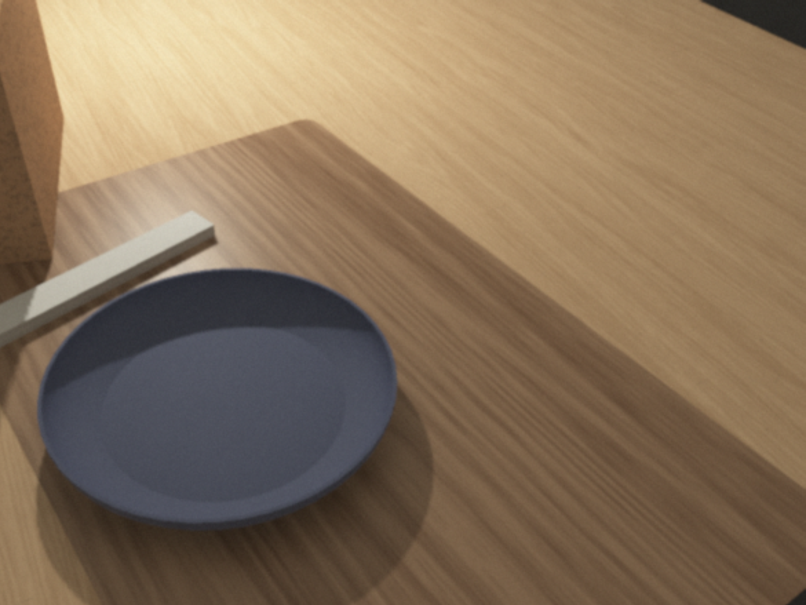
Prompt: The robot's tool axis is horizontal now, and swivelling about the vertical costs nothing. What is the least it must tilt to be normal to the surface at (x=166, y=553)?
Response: Approx. 90 deg.

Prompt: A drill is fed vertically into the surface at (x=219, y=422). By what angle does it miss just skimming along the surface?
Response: Approx. 90 deg.

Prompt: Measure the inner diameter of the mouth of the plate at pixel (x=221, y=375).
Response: Approx. 0.183 meters.

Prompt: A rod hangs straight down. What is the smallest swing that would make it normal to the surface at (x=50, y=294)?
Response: Approx. 0 deg.

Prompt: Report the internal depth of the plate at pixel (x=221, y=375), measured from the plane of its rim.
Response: Approx. 0.022 meters.

